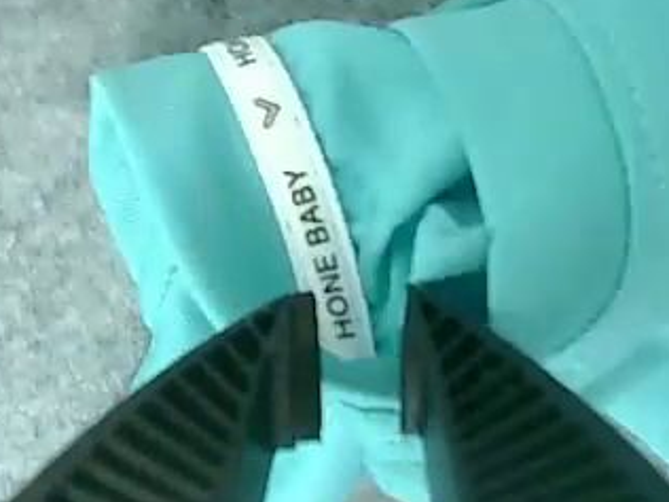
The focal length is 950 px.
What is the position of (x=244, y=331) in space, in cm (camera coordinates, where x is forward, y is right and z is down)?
(12.3, -1.1, 1.0)

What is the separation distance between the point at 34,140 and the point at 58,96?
0.039ft

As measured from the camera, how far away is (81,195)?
21.7cm

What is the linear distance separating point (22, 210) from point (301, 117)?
0.101 metres

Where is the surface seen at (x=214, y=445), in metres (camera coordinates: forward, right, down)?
(0.103, -0.012, 0.020)

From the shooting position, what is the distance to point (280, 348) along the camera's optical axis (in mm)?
122

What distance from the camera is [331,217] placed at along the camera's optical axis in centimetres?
14.3

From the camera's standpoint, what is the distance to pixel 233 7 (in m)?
0.198

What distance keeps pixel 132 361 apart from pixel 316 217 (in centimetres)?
10.0

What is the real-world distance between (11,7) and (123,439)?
0.134m

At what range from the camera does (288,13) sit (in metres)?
0.196

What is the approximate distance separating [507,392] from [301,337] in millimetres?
29

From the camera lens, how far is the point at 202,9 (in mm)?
199

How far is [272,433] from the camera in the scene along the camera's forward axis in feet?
0.394

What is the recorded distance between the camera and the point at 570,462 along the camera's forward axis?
0.321 feet

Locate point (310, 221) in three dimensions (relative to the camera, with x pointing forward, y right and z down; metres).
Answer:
(0.143, -0.004, -0.004)

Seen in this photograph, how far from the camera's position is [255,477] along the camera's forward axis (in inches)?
4.34
